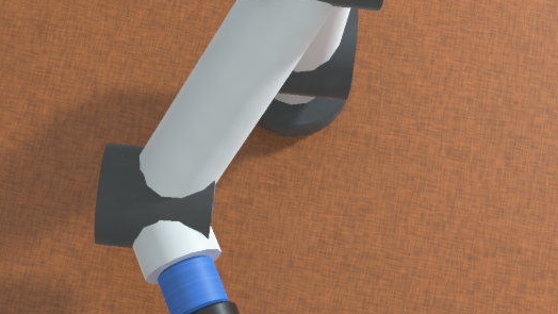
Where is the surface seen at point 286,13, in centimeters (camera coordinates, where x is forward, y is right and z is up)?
(101.7, 0.7, 11.8)

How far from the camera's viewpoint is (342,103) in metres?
1.32

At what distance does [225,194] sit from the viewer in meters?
1.32

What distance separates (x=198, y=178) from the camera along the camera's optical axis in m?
1.11

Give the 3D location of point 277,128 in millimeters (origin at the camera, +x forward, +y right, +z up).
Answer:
(1313, -2, 30)

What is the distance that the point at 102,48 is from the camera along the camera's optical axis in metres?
1.35

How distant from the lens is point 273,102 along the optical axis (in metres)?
1.31

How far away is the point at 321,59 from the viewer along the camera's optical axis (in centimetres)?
118.8

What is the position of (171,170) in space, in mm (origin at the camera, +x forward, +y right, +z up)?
(1111, -96, -12)

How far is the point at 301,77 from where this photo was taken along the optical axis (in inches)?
47.83

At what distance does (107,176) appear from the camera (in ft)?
3.70

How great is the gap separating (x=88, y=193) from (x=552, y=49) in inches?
21.05

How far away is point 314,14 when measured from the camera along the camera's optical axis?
3.356 ft
